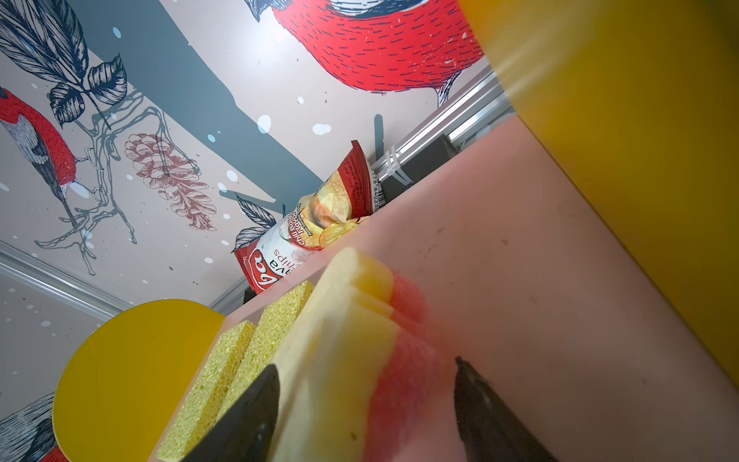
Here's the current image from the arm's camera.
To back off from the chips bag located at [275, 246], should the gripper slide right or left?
Right
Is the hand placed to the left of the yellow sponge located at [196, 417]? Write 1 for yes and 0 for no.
0
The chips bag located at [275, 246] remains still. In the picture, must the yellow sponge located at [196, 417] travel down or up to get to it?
Up
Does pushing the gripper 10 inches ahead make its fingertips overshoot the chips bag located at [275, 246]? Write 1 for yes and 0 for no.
1
